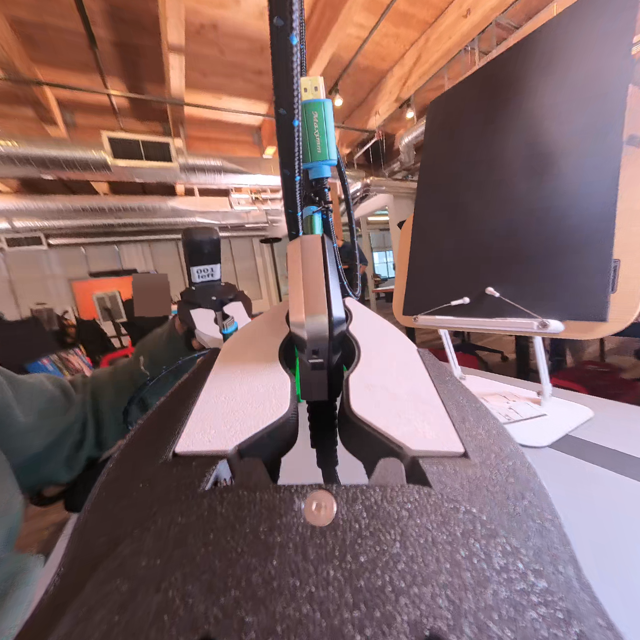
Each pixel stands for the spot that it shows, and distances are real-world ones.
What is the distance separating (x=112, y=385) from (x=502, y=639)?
0.54m

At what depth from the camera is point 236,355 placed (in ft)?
0.30

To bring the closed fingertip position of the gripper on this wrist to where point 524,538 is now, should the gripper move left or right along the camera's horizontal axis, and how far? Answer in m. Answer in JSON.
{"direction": "right", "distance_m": 0.038}

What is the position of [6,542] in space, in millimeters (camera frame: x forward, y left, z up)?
(261, 305, -216)

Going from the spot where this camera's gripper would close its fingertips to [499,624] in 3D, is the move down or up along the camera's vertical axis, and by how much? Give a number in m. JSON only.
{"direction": "down", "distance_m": 0.051}

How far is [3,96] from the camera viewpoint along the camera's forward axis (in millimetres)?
2786

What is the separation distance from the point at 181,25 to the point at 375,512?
3.34 meters

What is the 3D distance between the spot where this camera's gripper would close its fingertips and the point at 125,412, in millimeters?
429

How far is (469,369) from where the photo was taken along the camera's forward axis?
63.0 cm

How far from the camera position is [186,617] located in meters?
0.04

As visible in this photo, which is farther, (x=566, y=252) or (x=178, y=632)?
(x=566, y=252)

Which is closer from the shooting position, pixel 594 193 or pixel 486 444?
pixel 486 444

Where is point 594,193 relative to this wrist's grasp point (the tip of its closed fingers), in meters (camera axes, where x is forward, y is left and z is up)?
(0.181, -0.333, 0.145)

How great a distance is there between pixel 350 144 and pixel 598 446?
485.8 centimetres

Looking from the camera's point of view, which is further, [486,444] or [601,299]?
[601,299]

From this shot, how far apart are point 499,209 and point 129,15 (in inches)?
140.78

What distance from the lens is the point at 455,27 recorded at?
2557 millimetres

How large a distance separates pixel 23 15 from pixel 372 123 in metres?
3.48

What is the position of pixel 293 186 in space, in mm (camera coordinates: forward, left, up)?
(94, 9, 47)

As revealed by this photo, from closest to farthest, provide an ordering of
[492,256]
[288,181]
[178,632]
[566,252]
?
[178,632] < [288,181] < [566,252] < [492,256]

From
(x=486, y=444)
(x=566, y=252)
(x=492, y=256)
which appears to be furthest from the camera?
(x=492, y=256)

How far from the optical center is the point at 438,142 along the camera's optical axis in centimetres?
52.1

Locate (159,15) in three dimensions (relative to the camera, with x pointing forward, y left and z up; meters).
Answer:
(2.164, 1.291, 2.454)

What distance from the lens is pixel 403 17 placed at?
265.0 centimetres

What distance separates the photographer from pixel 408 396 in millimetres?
76

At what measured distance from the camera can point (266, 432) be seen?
0.07 m

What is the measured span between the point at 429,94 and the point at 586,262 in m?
4.86
